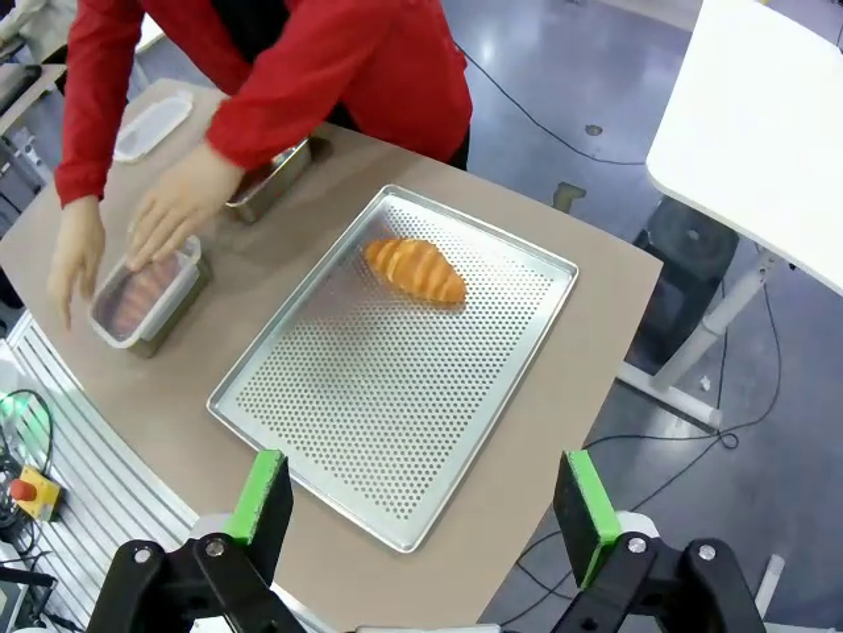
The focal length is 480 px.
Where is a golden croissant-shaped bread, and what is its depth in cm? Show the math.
Location: (415, 269)
Edge pixels: (403, 292), (431, 243)
Size in pixels = sqrt((431 - 403)**2 + (292 - 243)**2) = 56 px
True size ~ 7.0 cm
Distance = focal length * true size / size in pixels = 480 * 7.0 / 56 = 60.0 cm
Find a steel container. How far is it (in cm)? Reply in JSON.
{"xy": [270, 178], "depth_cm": 65.5}
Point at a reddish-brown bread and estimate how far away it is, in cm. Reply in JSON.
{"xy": [136, 293], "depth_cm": 60.1}
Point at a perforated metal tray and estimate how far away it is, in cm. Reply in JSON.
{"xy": [382, 409], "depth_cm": 53.9}
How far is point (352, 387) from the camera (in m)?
0.555
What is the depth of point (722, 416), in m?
1.331
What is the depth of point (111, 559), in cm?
59.7
